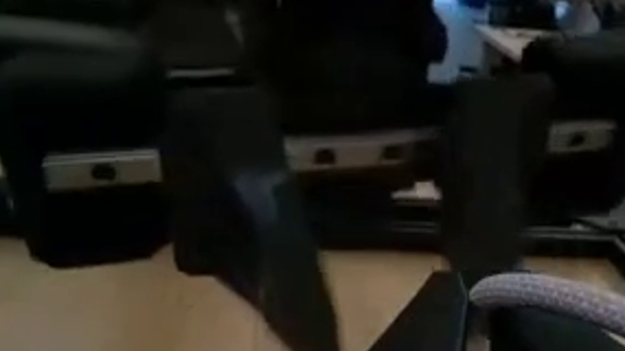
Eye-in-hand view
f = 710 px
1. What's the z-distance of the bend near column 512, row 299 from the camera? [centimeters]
8.8 centimeters from the camera.
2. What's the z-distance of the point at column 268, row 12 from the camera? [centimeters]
21.0 centimeters from the camera.
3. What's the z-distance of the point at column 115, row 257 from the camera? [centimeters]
21.8 centimeters from the camera.
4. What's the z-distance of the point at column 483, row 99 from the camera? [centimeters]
19.8 centimeters from the camera.
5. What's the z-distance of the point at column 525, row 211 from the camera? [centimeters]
18.1 centimeters from the camera.
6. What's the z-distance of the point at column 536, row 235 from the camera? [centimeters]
58.5 centimeters from the camera.
